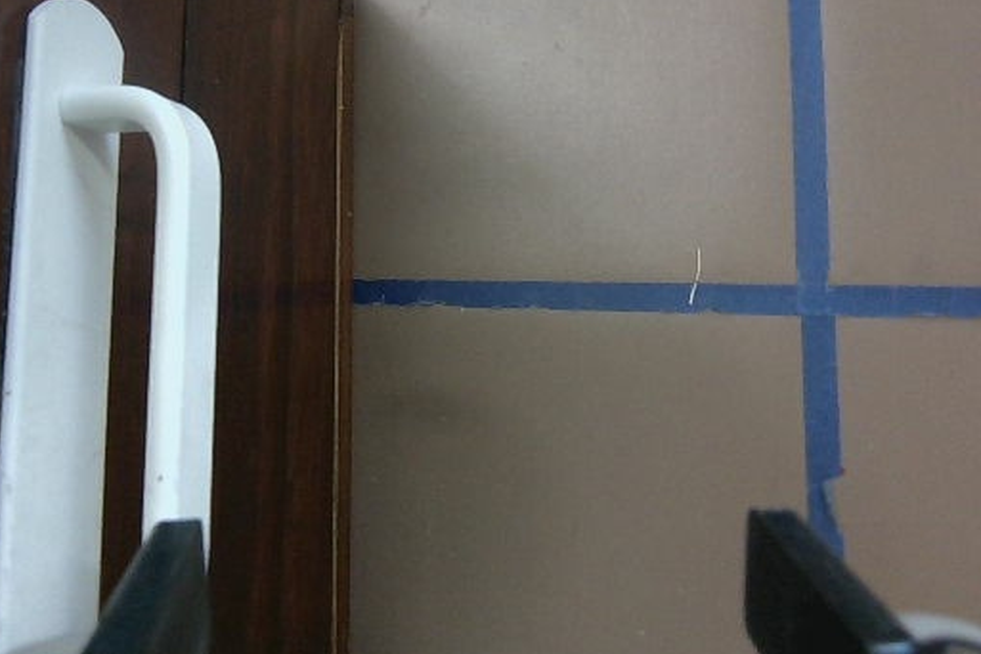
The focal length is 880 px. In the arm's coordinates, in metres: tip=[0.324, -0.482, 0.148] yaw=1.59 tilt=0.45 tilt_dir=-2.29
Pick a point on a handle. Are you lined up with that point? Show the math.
Handle: pixel (79, 108)
Going straight down, the gripper lands at: (592, 466)
Offset right in the picture ~ -0.075 m
Offset up in the picture ~ 0.084 m
Picture right, in the arm's axes = (cos(yaw), sin(yaw)) = (cos(1.59), sin(1.59)) = (-0.019, 1.000)
Picture up, in the arm's axes = (-sin(yaw), cos(yaw)) = (-1.000, -0.019)
Move = offset right * picture right + offset up * picture up = -0.075 * (-0.019, 1.000) + 0.084 * (-1.000, -0.019) = (-0.083, -0.077) m
Target = tip + move = (0.324, -0.482) + (-0.083, -0.077) = (0.241, -0.559) m
Distance to move = sqrt((-0.083)**2 + (-0.077)**2) = 0.113 m
Lined up (within 0.02 m)? 0.113 >= 0.02, so no
